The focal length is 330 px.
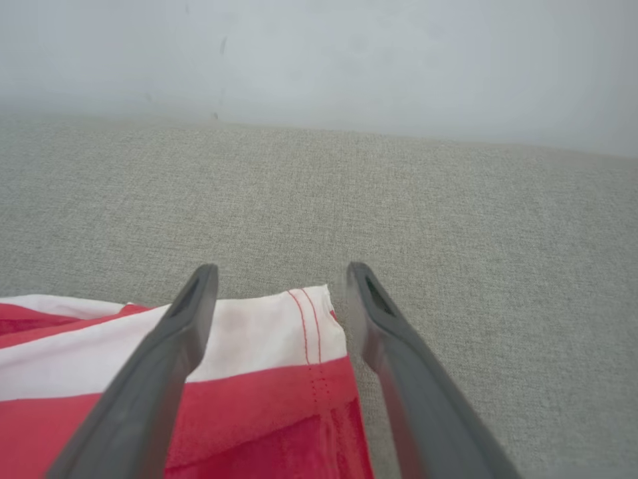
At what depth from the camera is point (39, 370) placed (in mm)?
122

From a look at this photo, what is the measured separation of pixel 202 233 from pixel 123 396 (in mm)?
149

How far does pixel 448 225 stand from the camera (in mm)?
213

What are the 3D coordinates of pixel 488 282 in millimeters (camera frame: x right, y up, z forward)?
(95, -24, 188)

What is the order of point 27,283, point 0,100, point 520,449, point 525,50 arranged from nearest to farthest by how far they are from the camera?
point 520,449 < point 27,283 < point 525,50 < point 0,100

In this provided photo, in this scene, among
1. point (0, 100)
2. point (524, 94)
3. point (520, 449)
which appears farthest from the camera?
point (0, 100)

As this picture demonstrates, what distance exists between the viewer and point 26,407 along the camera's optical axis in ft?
0.375

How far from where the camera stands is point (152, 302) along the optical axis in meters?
0.168

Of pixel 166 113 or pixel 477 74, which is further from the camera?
pixel 166 113

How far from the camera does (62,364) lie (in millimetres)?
124

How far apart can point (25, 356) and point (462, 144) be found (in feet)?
1.020

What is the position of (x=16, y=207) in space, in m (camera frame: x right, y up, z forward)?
(-0.211, 0.023, 0.208)

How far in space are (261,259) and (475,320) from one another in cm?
12.1

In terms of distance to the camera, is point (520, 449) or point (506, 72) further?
point (506, 72)

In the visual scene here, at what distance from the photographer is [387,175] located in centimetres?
24.2

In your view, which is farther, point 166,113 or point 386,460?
point 166,113

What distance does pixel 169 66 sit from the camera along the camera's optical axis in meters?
0.380

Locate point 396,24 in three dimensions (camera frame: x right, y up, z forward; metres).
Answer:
(0.074, 0.207, 0.331)

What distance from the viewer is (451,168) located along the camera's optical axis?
25.3cm

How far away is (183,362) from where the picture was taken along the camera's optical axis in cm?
7.5

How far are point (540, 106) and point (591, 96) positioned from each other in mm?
47

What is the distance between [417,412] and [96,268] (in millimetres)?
192

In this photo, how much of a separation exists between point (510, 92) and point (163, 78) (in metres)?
0.395
